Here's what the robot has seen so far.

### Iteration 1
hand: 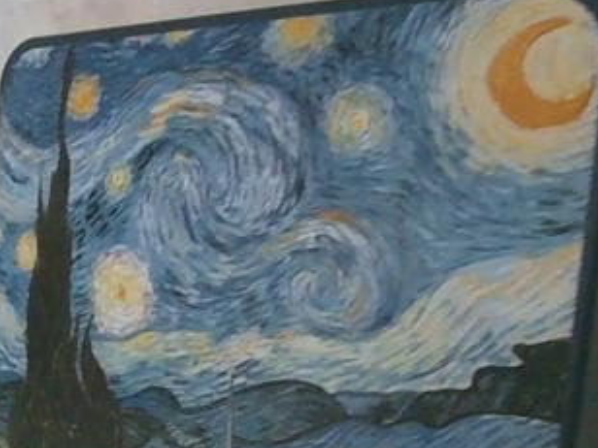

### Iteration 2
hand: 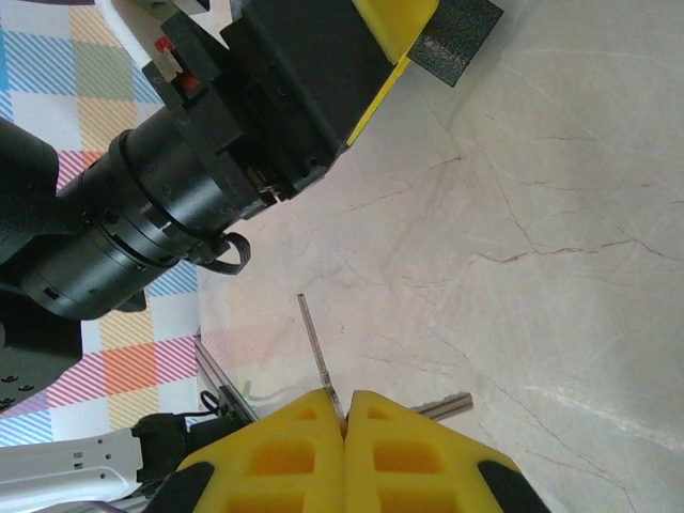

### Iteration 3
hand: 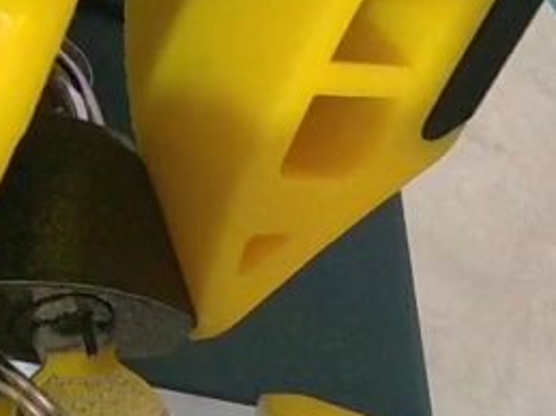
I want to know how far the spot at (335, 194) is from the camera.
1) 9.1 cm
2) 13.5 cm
1
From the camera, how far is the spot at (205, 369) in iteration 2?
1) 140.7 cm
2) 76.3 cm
2
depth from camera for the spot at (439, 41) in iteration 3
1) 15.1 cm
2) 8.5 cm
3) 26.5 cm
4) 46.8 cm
2
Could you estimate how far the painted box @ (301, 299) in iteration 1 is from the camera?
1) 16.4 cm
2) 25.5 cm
1
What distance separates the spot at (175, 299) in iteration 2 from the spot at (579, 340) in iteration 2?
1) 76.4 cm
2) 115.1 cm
1
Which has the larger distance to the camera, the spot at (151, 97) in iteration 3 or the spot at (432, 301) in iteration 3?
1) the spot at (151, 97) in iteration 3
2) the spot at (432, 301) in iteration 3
2
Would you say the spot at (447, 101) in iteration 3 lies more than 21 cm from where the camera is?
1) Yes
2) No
2
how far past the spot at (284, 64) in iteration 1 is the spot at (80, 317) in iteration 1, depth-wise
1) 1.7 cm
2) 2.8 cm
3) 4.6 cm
2
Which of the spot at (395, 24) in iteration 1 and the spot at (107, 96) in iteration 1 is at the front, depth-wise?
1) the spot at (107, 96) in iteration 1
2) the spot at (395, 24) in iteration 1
2
